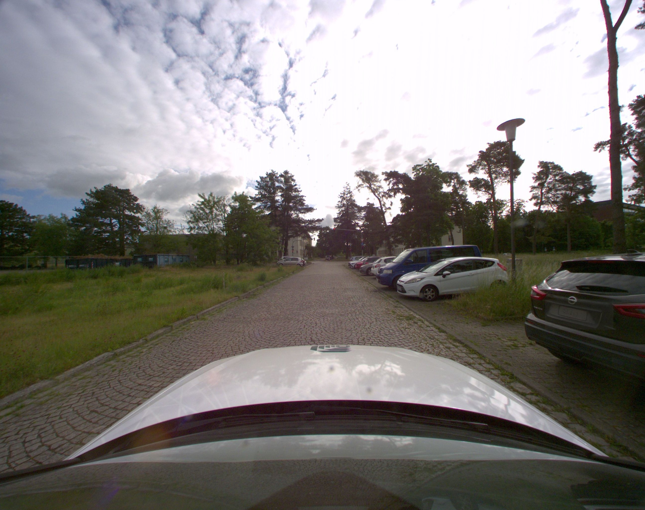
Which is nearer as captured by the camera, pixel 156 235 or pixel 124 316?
pixel 124 316

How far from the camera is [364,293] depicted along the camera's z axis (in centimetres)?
1016

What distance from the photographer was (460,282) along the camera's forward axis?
332 inches

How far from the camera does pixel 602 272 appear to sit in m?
3.02

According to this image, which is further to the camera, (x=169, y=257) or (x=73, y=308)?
(x=169, y=257)

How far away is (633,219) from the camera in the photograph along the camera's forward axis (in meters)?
69.3

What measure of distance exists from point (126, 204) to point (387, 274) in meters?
72.3

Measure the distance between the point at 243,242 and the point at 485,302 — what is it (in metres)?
31.0

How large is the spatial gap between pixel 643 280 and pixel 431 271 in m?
6.19

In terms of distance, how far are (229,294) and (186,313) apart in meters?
3.31

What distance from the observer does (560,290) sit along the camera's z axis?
9.70 ft

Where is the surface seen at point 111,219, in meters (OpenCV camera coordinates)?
(-50.32, -7.76, 56.24)

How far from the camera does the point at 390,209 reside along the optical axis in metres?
50.5

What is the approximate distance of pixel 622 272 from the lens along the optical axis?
2897mm

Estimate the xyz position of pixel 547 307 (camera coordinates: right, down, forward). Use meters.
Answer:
(2.82, 0.68, 3.09)

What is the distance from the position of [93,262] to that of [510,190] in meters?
36.2

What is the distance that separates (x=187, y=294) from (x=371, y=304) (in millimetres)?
6752

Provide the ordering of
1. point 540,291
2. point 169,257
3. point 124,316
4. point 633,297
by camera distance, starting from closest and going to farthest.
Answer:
point 633,297, point 540,291, point 124,316, point 169,257

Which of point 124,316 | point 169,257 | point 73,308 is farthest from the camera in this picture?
point 169,257

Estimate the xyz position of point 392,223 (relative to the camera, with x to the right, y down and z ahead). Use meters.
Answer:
(10.04, -4.60, 37.04)

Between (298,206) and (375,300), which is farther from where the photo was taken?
(298,206)

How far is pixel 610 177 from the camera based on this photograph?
1352 cm

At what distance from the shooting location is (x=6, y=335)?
5.02 metres
